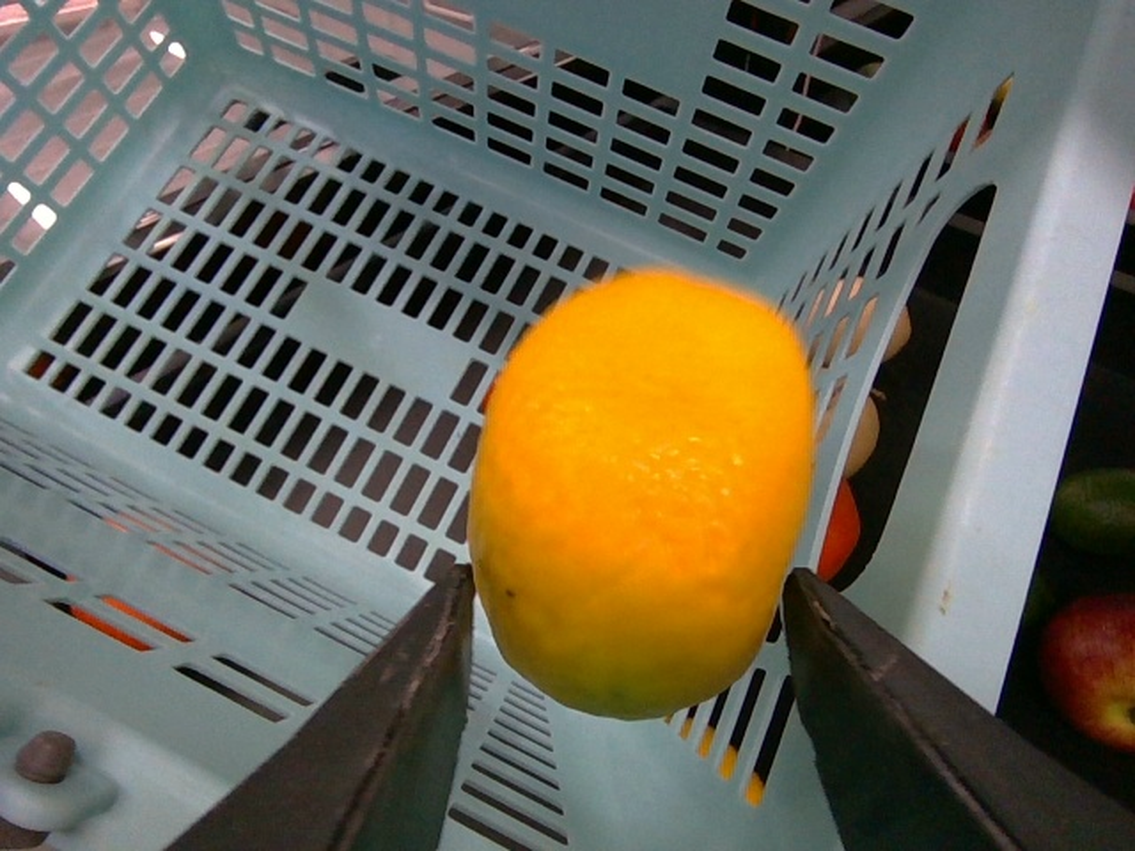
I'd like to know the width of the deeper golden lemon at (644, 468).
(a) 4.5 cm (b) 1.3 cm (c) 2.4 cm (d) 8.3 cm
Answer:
a
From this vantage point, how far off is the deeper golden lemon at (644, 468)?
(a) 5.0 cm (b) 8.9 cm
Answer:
b
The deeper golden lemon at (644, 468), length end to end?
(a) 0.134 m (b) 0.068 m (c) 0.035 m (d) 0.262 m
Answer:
b
